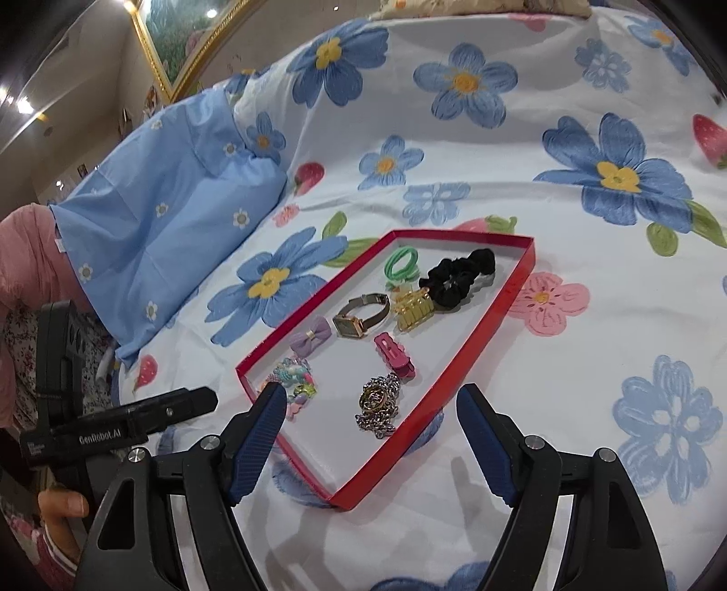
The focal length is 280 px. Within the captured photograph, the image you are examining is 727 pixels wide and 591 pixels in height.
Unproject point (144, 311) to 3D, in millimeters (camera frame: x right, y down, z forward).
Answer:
(-532, -2, 504)

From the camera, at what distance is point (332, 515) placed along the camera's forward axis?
0.144 metres

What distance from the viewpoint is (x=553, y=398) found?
6.03 inches

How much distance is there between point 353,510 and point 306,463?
0.060 m

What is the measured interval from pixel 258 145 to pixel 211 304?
516 mm

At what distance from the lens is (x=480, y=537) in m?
0.106

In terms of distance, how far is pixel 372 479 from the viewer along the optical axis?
0.153 metres

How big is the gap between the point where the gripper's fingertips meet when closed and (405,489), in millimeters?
79

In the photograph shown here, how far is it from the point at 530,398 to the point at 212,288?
1.944ft

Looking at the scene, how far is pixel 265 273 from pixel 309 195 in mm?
249

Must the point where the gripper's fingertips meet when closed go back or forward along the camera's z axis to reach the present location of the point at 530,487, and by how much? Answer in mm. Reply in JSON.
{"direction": "back", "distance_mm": 75}

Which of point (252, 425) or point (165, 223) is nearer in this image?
point (252, 425)

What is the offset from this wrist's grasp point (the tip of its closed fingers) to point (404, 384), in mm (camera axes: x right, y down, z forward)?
(27, 21, 88)

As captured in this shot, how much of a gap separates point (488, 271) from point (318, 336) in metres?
0.189

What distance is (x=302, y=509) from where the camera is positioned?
148 mm

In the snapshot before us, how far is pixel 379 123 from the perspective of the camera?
469mm

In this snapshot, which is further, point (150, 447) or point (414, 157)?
point (414, 157)

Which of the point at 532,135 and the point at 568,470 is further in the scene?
the point at 532,135

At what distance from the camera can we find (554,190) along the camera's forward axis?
0.290 metres

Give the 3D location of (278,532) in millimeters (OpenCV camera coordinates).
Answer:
(-59, 144, 134)

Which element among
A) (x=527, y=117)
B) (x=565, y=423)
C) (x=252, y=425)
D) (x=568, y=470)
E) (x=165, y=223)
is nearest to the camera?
(x=568, y=470)

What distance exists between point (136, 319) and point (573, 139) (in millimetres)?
972

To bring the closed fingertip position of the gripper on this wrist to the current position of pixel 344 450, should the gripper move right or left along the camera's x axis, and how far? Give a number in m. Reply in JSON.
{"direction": "left", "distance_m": 0.020}

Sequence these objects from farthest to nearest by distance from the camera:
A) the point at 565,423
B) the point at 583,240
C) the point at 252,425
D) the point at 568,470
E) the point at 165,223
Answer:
the point at 165,223, the point at 583,240, the point at 565,423, the point at 252,425, the point at 568,470

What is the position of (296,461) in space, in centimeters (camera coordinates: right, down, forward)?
(-5.2, 10.8, 17.6)

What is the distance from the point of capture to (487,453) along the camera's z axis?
82 mm

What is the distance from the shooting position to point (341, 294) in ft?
1.145
